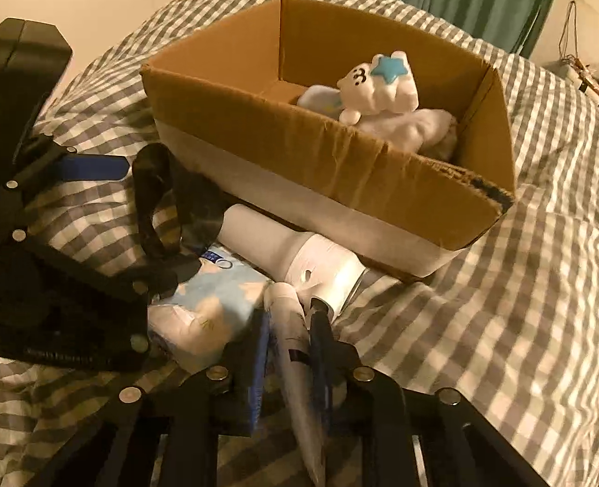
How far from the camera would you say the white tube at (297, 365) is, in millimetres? 97 millimetres
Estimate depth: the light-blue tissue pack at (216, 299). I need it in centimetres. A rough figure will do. 14 centimetres
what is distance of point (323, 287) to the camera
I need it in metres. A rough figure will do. 0.15 metres
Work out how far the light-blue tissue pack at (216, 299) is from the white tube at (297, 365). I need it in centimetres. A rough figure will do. 6 centimetres
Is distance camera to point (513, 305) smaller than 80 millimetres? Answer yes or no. No
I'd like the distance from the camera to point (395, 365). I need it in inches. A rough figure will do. 4 inches
